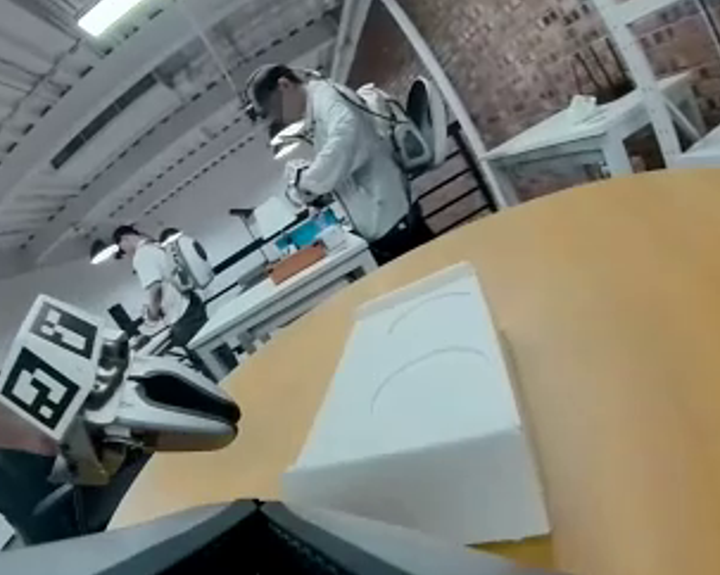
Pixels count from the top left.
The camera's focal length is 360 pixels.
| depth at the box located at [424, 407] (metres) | 0.200 |
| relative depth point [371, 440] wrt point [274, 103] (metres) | -1.264 |
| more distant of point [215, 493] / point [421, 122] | point [421, 122] |
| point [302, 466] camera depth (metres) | 0.190 |
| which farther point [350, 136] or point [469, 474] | point [350, 136] |
